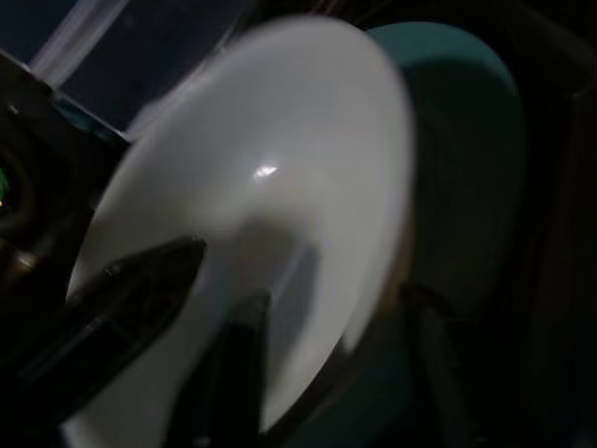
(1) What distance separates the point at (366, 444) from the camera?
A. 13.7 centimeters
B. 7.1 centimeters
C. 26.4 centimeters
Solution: A.
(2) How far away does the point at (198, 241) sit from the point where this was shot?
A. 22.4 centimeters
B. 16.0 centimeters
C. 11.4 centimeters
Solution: B.
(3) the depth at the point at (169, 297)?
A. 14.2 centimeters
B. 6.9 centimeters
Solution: A.
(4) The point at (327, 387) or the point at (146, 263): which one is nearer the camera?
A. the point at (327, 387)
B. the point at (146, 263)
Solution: A.
